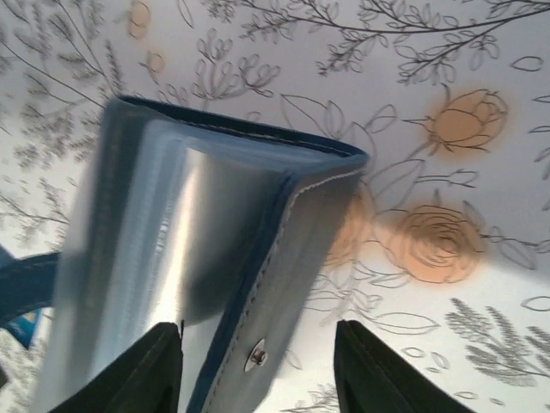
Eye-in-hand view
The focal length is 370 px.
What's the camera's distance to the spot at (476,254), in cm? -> Roughly 12.0 centimeters.
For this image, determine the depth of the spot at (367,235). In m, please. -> I'd estimate 0.131 meters.
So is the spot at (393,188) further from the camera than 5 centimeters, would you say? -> Yes.
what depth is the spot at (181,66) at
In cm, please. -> Approximately 14.4 centimeters.
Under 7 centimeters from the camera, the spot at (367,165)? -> No.
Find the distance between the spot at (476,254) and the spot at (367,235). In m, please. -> Roughly 0.034 meters in a straight line.
